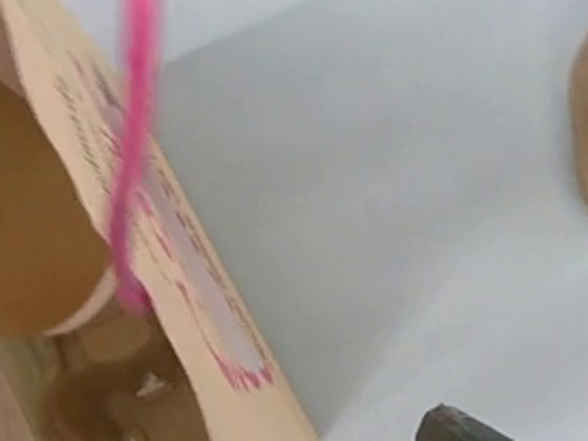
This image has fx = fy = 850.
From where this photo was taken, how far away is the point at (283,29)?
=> 44.2 centimeters from the camera.
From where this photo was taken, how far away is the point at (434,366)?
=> 40.8 centimeters from the camera.
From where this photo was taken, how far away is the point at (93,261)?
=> 25.1 centimeters from the camera.
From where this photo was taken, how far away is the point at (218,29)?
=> 44.3 centimeters from the camera.
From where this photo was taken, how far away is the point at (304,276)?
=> 41.8 centimeters from the camera.
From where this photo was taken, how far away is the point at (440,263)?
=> 41.7 centimeters from the camera.
